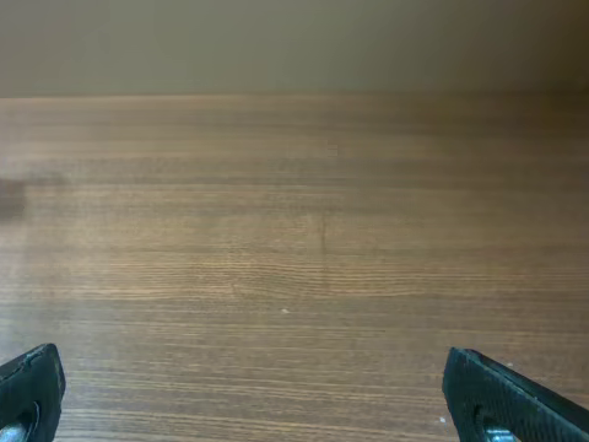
<question>Which is closest to the camera between the point at (501, 260) and the point at (210, 310)?</question>
<answer>point at (210, 310)</answer>
<question>Find the depth of the point at (540, 122). Use centimeters. Round it.</question>
<answer>55</answer>
<question>Say the depth of the point at (237, 265). Use centimeters. Round it.</question>
<answer>33</answer>
<question>If I'm looking through this camera, how far away is the point at (502, 122) in centimeters? Round it.</question>
<answer>55</answer>
<question>Order the point at (195, 23) and the point at (244, 253) by distance to the camera: which is closest?</question>
<answer>point at (244, 253)</answer>
<question>how far the point at (210, 310) from the point at (237, 265)
Use centimeters. Round it.</question>
<answer>5</answer>
<question>The point at (195, 23) to the point at (540, 122), how far in centimeters? Round it.</question>
<answer>48</answer>
